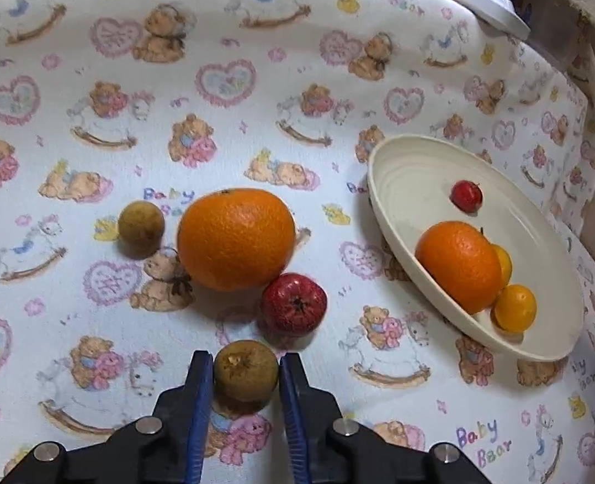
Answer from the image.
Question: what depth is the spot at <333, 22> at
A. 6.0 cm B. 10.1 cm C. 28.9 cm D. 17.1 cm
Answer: D

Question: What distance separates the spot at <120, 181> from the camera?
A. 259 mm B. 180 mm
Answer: B

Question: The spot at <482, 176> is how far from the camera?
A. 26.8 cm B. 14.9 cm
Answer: A

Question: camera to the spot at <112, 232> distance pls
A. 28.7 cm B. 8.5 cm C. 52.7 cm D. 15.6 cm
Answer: D

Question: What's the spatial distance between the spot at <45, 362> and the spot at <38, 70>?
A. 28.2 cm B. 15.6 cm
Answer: B

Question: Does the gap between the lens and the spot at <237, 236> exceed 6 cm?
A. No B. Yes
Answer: B

